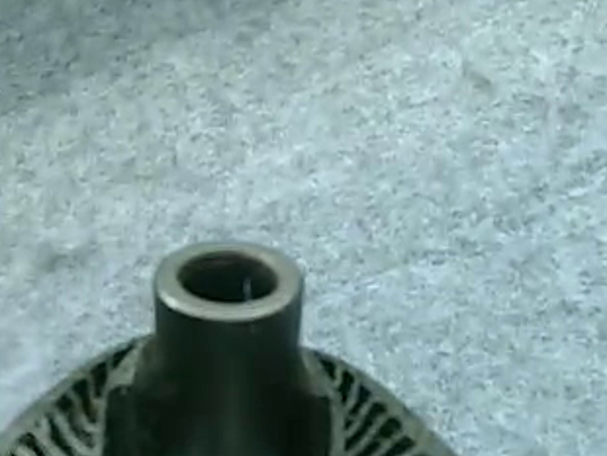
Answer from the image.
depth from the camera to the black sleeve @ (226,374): About 10.1 centimeters.
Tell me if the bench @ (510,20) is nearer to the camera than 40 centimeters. Yes.
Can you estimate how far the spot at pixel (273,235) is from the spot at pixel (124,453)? About 13.0 centimeters.
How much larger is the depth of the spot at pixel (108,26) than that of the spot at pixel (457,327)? About 8.0 centimeters.
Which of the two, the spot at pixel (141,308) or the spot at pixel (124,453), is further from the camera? The spot at pixel (141,308).
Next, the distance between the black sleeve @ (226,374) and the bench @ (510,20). About 20.4 centimeters.
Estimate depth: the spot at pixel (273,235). About 23.4 centimeters.
